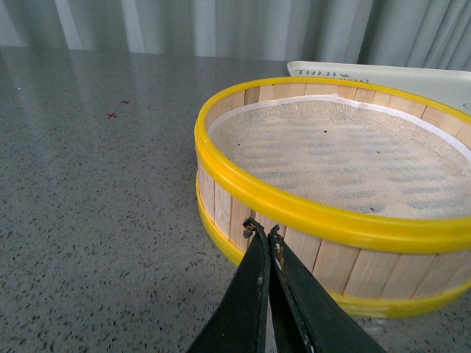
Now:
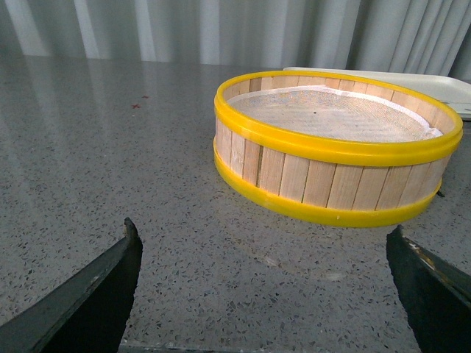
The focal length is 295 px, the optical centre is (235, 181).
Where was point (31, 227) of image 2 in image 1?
out of view
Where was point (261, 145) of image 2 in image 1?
[253, 210]
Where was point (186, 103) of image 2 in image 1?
[173, 110]
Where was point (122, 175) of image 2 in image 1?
[77, 224]
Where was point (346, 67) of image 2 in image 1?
[358, 58]
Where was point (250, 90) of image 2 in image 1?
[245, 102]
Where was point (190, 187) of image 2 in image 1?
[162, 244]
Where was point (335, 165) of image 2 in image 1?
[359, 250]
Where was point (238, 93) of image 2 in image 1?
[230, 107]
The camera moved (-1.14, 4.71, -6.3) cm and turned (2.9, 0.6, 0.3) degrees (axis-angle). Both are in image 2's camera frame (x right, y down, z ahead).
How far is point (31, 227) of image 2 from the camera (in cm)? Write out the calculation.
In image 1: out of view, so can't triangulate
Depth by eye ≈ 20.4 cm
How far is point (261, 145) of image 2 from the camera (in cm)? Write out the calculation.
In image 1: (253, 210)
Lens distortion: small
Corrected for the turn = (253, 210) rotated by (-2.9, -0.6, -0.3) degrees = (250, 225)
Parallax in y = 225 - 145 = 80 px
Pixels from centre = 225 - 181 = 44 px
Depth = (focal length * move down - pixels from centre * move ahead) / parallax = (295 * 4.71 - 44 * (-6.3)) / 80 = (1389.45 - (-277.2)) / 80 = 1666.65 / 80 = 20.8 cm
